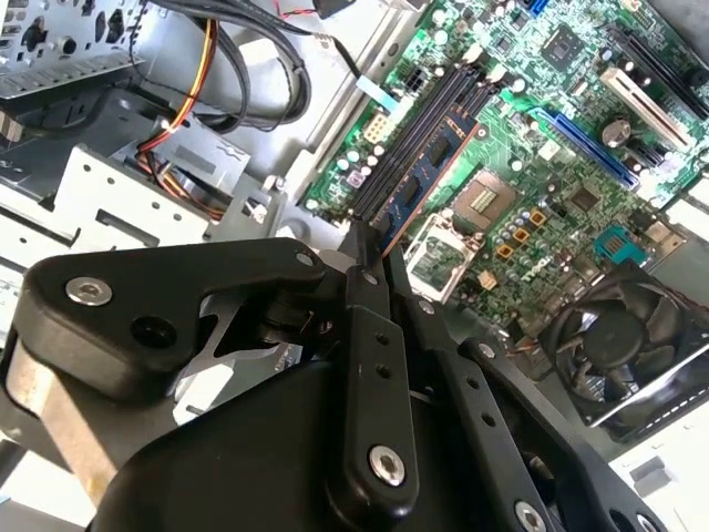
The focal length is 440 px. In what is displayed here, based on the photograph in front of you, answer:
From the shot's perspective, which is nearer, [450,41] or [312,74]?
[450,41]

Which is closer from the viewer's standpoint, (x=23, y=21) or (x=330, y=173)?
(x=23, y=21)

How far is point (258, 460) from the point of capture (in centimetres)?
6.2

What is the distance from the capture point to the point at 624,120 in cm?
31.6

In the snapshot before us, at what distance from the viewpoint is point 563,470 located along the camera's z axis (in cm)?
8.5

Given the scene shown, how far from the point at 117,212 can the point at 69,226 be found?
2.5 cm

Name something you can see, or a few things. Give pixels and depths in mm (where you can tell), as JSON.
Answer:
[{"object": "ram", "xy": [430, 175]}, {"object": "fan", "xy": [622, 333], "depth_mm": 294}]

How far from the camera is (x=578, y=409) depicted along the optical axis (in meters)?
0.291

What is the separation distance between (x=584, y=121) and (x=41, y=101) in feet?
1.097

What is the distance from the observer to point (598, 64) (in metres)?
0.297

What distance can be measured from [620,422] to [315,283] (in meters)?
0.265

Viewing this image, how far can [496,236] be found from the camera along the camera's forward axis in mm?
363

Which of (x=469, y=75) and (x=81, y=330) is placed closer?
(x=81, y=330)

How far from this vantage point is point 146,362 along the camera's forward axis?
2.56 inches

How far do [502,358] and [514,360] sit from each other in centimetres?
28.6

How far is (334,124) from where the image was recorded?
32.6cm

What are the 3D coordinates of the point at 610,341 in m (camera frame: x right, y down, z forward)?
(0.177, 0.053, 0.298)

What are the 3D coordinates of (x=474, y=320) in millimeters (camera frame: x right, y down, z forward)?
(114, 52, 412)
